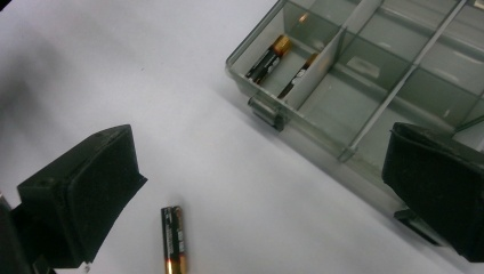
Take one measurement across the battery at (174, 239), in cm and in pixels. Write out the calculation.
Physical span ≈ 1.4 cm
Edges: (163, 240), (184, 239)
Span in pixels = √((184 − 163)² + (240 − 239)²) = 21 px
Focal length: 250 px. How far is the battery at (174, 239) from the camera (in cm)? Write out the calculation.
Distance from the camera = focal length × physical span ÷ span in pixels = 250 × 1.4 ÷ 21 = 16.7 cm
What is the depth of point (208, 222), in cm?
18.2
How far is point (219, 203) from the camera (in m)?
0.184
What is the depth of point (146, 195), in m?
0.196
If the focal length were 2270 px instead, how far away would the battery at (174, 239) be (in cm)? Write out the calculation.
Distance from the camera = focal length × physical span ÷ span in pixels = 2270 × 1.4 ÷ 21 = 151.3 cm
